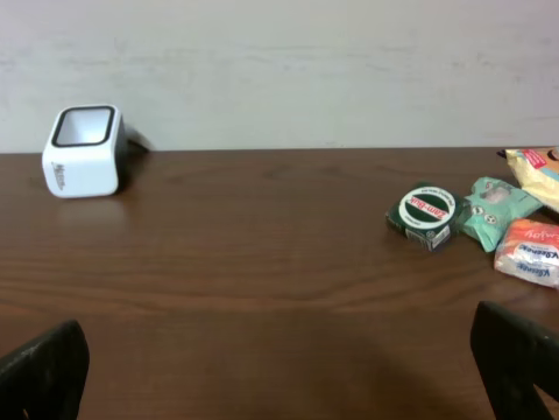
camera range to the point at x=240, y=158 = 577 mm
the point at x=550, y=68 z-depth = 546 mm
farther item, the point at x=395, y=168 vs the point at x=393, y=330 = The point at x=395, y=168
